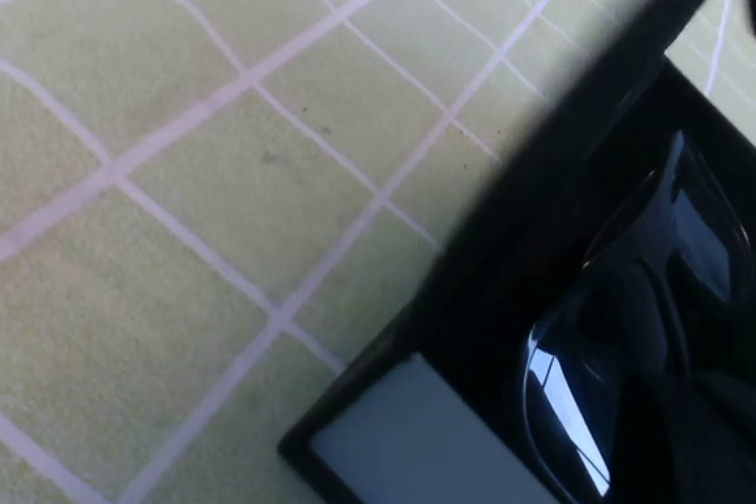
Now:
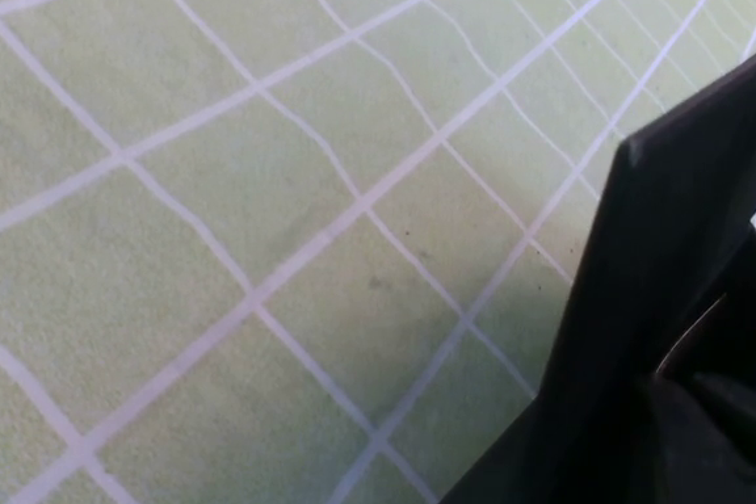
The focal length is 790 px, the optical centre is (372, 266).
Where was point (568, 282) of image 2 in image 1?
[497, 162]
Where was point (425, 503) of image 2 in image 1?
hidden
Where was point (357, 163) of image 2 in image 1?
[240, 35]
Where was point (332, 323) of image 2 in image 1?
[217, 197]
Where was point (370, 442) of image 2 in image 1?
[270, 321]
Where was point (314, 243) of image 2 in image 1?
[189, 114]
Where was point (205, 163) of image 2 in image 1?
[46, 27]
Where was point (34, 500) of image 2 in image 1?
out of view
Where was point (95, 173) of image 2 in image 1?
out of view
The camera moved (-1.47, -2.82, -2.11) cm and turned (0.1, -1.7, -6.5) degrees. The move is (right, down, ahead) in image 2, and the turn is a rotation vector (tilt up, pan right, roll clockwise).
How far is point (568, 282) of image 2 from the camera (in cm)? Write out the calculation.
In image 1: (497, 162)
Lens distortion: small
Without the rotation = (497, 162) rotated by (-0.1, 1.7, 6.5) degrees = (532, 179)
Disparity in y = 179 - 282 = -103 px
Pixels from centre = 179 - 266 = -87 px
Depth = (focal length * move down - pixels from centre * move ahead) / disparity = (790 * (-2.82) - (-87) * (-2.11)) / (-103) = (-2227.8 - 183.57) / (-103) = -2411.37 / (-103) = 23.4 cm
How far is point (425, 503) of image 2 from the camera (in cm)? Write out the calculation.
In image 1: hidden, so can't triangulate
Depth by eye ≈ 16.5 cm
